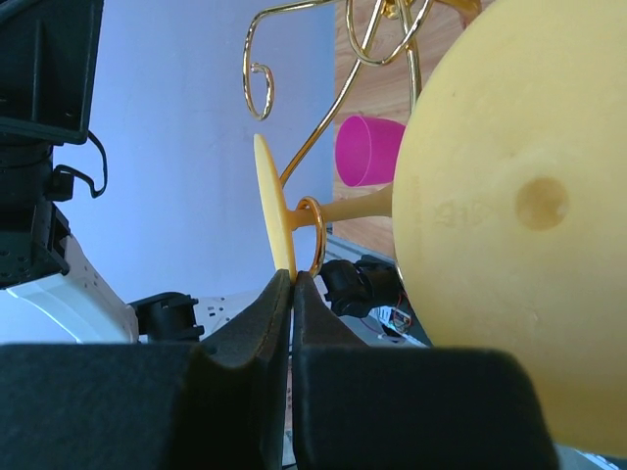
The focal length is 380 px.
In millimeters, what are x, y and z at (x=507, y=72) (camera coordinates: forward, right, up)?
(64, 34, 27)

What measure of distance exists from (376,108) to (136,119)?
1.487 feet

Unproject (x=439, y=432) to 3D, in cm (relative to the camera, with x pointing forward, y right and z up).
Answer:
(3.0, 1.0, -1.6)

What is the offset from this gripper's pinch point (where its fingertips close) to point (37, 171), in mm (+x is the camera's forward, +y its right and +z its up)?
(137, -201, 65)

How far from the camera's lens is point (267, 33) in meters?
0.799

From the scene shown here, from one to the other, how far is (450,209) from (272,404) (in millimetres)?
54

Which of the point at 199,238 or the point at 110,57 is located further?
the point at 199,238

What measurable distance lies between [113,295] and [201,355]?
0.466m

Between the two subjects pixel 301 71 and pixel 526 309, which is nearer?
pixel 526 309

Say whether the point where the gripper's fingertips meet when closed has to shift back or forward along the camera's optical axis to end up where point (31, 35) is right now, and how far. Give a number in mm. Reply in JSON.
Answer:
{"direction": "forward", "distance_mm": 34}

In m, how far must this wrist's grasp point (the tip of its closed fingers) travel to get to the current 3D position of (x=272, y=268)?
0.758

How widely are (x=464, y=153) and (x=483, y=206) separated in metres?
0.011

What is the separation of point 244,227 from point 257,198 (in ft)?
0.235

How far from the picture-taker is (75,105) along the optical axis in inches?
8.29

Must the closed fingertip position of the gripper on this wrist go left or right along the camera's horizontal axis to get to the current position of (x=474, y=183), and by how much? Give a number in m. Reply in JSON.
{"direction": "right", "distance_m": 0.038}

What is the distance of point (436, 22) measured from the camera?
534mm

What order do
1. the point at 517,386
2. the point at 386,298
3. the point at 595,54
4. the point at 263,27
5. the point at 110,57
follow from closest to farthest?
the point at 517,386 < the point at 595,54 < the point at 386,298 < the point at 110,57 < the point at 263,27

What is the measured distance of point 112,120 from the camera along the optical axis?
27.85 inches

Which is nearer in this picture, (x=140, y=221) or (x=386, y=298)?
(x=386, y=298)

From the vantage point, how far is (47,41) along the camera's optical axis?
187 mm

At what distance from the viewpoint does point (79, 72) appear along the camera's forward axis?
201 mm

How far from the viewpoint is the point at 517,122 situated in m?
0.064

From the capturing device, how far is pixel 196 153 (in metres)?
0.781

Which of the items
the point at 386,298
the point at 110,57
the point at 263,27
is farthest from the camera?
the point at 263,27

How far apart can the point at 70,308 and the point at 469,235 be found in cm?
42.8

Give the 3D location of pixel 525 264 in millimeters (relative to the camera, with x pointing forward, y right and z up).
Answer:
(64, 36, -5)

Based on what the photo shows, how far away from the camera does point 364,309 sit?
24.11 inches
